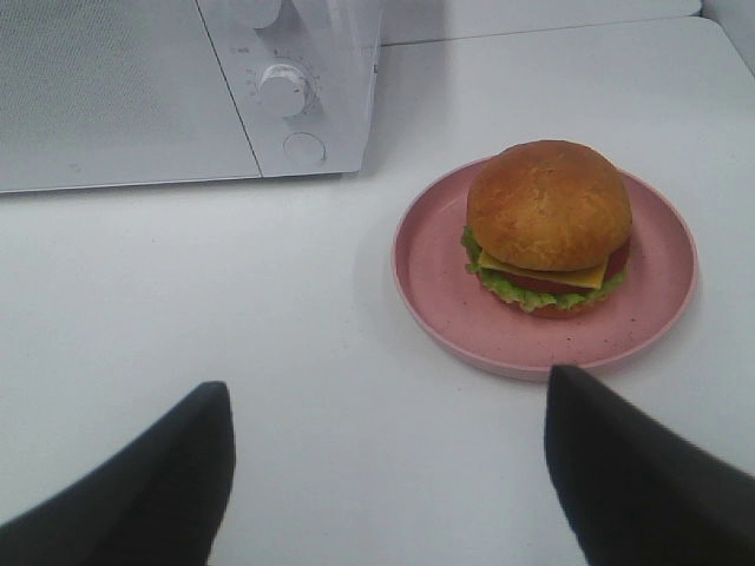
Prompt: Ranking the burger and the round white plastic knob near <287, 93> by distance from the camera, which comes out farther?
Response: The round white plastic knob.

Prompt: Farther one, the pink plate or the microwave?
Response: The microwave.

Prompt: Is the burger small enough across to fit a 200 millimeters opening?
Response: Yep.

